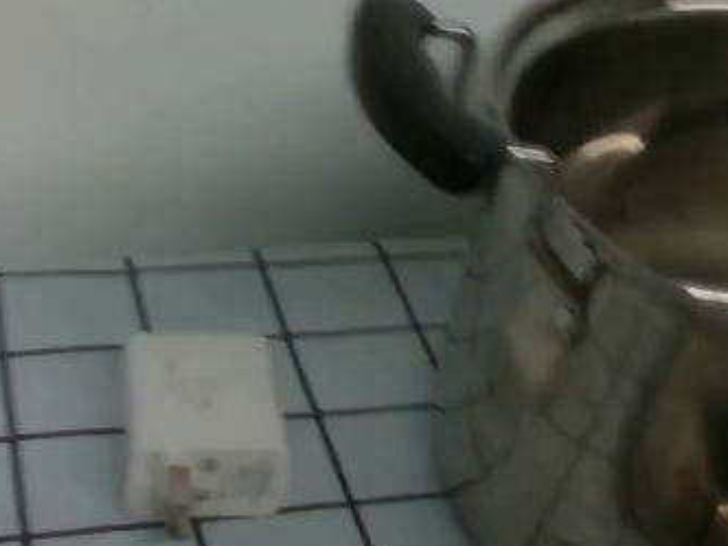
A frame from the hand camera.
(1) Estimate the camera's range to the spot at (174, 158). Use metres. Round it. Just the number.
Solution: 0.49
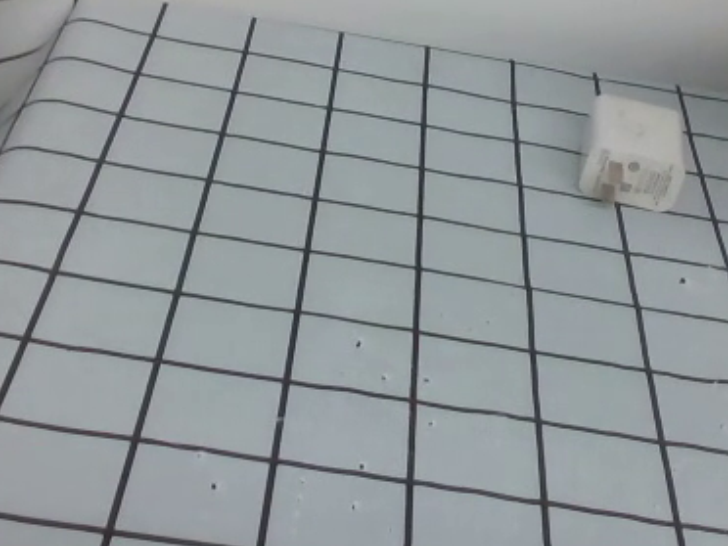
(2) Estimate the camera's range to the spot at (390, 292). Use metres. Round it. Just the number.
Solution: 0.48
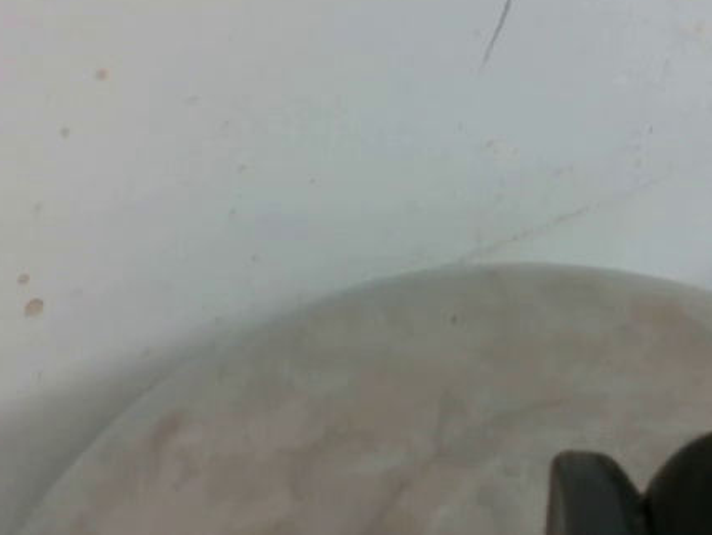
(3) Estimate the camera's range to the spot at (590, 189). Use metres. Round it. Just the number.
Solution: 0.39
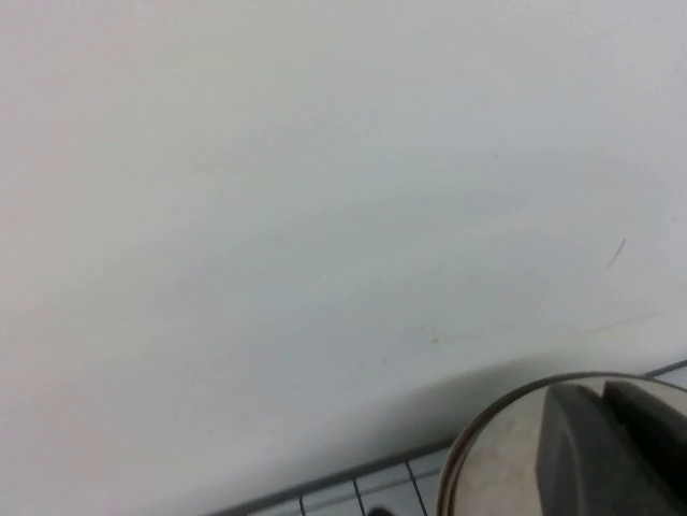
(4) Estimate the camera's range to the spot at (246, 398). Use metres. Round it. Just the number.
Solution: 0.47
